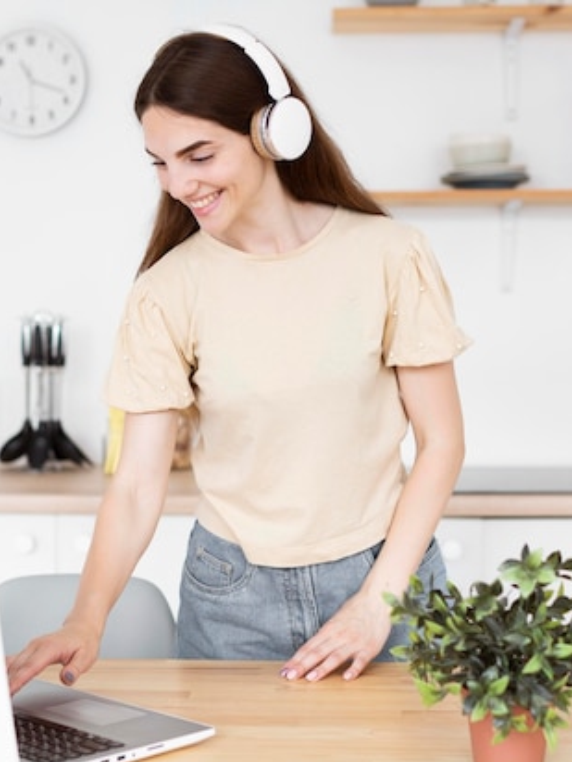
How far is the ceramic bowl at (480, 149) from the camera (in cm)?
338.9
